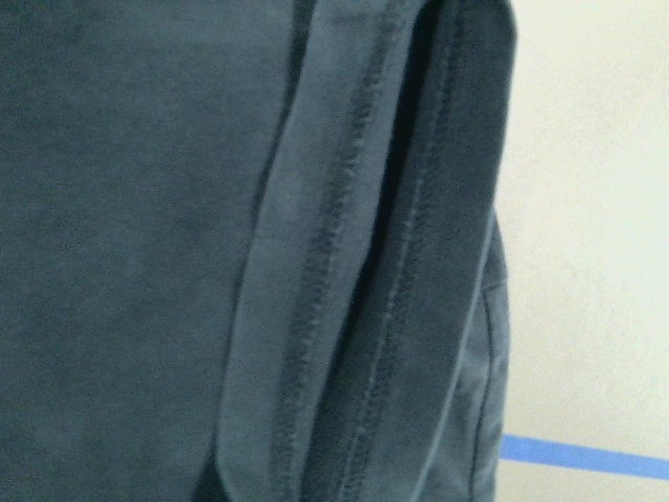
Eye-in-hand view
The surface at (554, 303) is how far from the camera? 19.6 centimeters.
depth from camera for the surface at (609, 133) 20.3 centimeters.
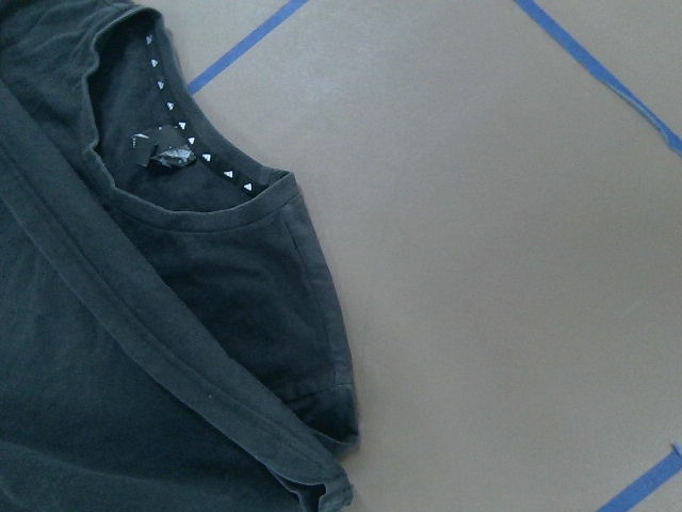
The surface at (379, 168) is how far from the camera? 34.3 centimeters.
depth from camera for the surface at (617, 185) 31.8 centimeters.
